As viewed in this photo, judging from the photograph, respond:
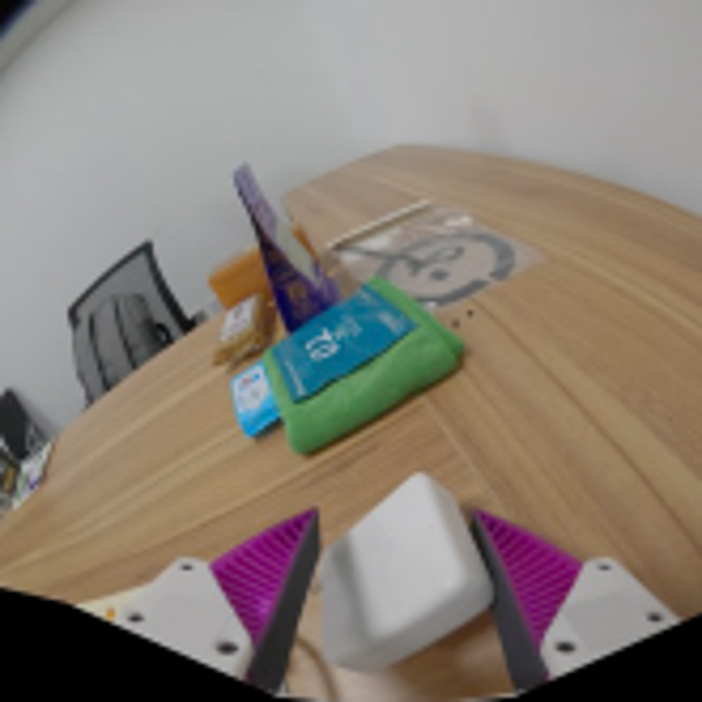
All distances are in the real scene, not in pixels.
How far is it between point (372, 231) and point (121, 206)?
1.341 metres

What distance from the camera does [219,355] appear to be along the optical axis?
41.5 centimetres

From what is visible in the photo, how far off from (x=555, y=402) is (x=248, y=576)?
0.710 ft

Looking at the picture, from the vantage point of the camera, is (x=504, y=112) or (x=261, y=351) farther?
(x=504, y=112)

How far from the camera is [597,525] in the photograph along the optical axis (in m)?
0.152

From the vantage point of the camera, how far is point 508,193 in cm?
52.1

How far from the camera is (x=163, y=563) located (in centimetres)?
24.8

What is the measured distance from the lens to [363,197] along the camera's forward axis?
0.754 metres

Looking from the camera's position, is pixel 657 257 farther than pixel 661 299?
Yes

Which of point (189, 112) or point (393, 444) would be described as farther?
point (189, 112)

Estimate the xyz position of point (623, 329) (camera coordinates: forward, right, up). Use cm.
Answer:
(24.0, 21.6, 2.1)

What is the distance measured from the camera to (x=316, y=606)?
0.183m

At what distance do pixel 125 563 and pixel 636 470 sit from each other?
1.392ft

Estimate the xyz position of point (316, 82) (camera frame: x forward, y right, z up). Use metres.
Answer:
(1.282, -0.186, 1.150)

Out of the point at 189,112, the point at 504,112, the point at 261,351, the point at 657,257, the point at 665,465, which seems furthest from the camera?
the point at 189,112

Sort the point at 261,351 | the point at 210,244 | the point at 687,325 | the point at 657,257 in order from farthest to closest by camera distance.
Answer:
the point at 210,244 → the point at 261,351 → the point at 657,257 → the point at 687,325

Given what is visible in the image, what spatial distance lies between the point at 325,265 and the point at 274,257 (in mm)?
194

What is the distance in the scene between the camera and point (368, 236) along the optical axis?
55.0 cm

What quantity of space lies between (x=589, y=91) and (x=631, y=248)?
337mm

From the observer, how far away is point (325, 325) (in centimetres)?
34.7

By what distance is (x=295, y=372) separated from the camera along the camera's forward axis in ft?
1.044

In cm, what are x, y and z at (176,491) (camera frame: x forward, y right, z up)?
(31.0, -17.1, -12.9)

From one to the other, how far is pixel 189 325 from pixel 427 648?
1.097m
